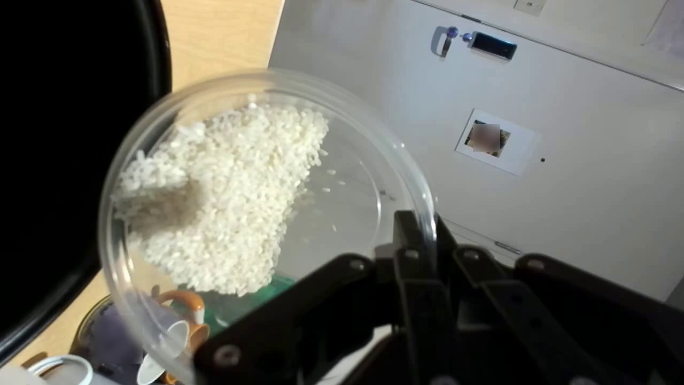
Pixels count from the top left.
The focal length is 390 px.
Comparing how far the spot at [638, 235] and the spot at [96, 330] are from the camera, the farther is the spot at [638, 235].
The spot at [599, 104] sits 1.7 meters from the camera.
The distance between the lens and the spot at [591, 161] is 1.8 meters.
The spot at [595, 74] and the spot at [638, 235] sit about 0.8 meters from each other.
The picture puts the spot at [630, 278] at a depth of 1.9 meters.
Relative to the camera, the spot at [595, 74] sits at a depth of 1.7 meters.
The estimated depth of the spot at [653, 109] from the camera is 1.7 meters.
Measured point to point, the spot at [599, 104] and the spot at [630, 278] are 0.9 meters apart.
